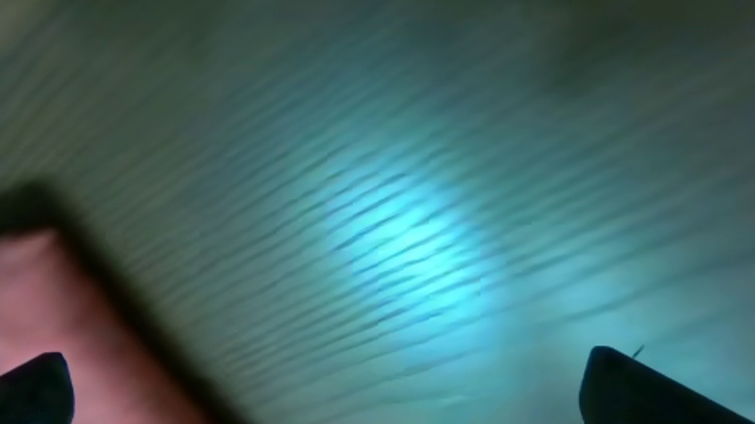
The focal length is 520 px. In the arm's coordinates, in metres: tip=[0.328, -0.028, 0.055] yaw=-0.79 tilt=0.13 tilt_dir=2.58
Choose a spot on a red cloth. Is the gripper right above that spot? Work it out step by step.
Red cloth: at (10, 306)
Where the gripper would land: (352, 220)
Offset right in the picture ≈ -0.121 m
Offset up in the picture ≈ -0.041 m
Picture right, in the arm's axes = (cos(yaw), sin(yaw)) = (cos(-0.79), sin(-0.79)) = (0.704, -0.710)
Picture up, in the arm's axes = (-sin(yaw), cos(yaw)) = (0.710, 0.704)
Move = offset right × picture right + offset up × picture up = -0.121 × (0.704, -0.710) + (-0.041) × (0.710, 0.704) = (-0.114, 0.057) m
New position = tip + move = (0.328, -0.028) + (-0.114, 0.057) = (0.214, 0.029) m
Distance to move = √((-0.114)² + 0.057²) = 0.127 m
Lined up (within 0.02 m)? 0.127 ≥ 0.02, so no
